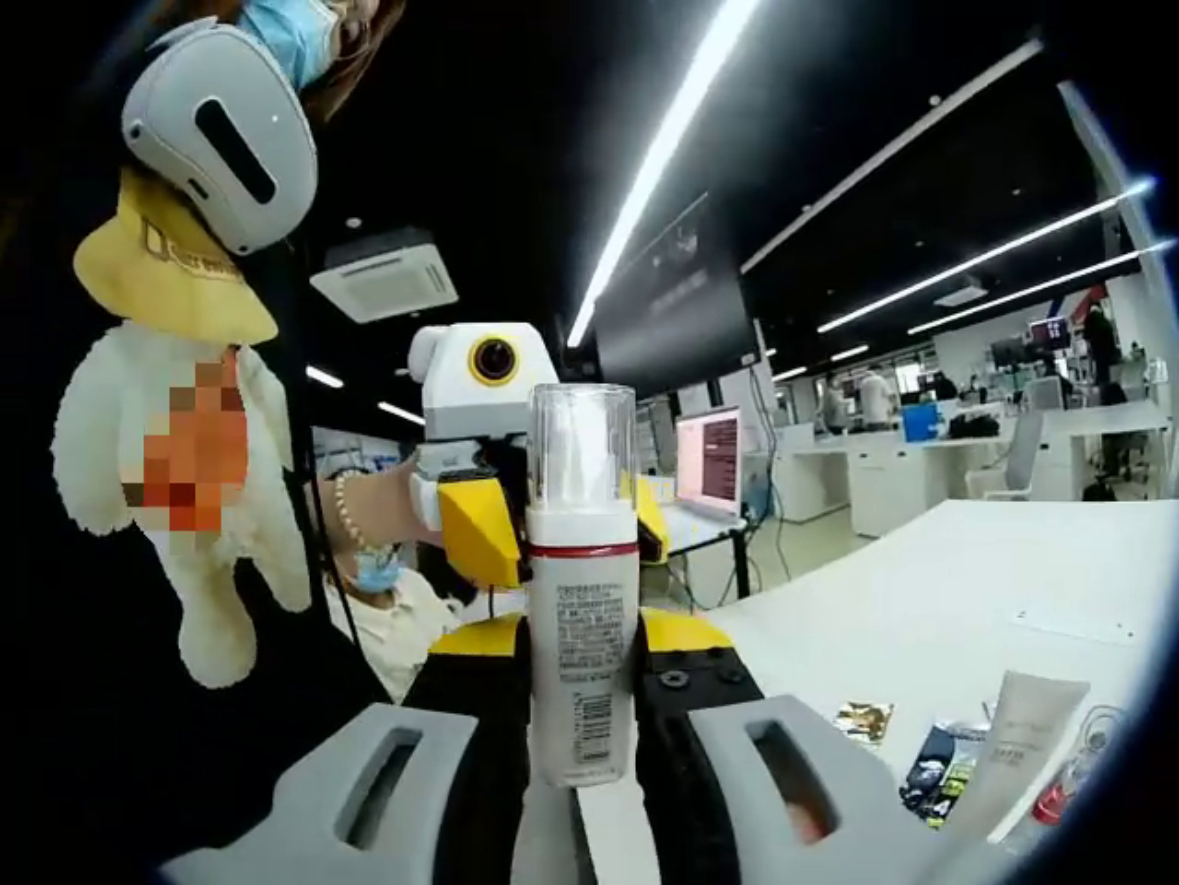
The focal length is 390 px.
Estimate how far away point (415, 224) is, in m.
2.263
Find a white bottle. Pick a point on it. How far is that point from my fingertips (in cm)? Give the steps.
Where the fingertips would meet: pixel (616, 602), depth ≈ 12.8 cm
White bottle: pixel (583, 520), depth ≈ 9.4 cm
Forward = object depth - fingertip depth = 9.4 - 12.8 = -3.4 cm
Right of the fingertips ≈ -1.2 cm
Down from the fingertips ≈ -3.6 cm
Straight-line distance = √(forward² + right² + down²) = √((-3.4)² + (-1.2)² + (-3.6)²) = 5.1 cm
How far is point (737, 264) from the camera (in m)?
0.604
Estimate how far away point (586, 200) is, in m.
2.363
